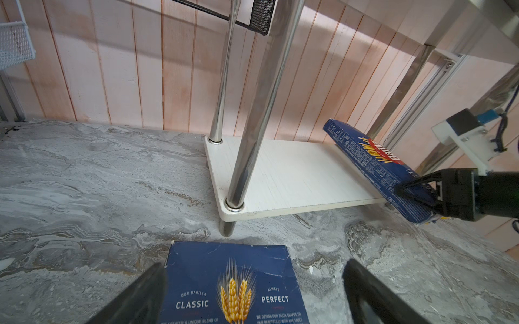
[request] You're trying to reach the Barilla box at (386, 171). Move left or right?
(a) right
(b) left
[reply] a
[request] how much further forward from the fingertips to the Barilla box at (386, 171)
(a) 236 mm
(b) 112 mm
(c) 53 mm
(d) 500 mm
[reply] a
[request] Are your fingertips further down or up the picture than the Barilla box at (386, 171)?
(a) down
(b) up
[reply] a
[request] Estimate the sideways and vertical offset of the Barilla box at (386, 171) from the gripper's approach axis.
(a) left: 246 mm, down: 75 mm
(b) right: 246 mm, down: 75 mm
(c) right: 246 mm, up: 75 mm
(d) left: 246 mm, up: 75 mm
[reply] b
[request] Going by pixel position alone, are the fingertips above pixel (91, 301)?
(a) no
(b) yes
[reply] b
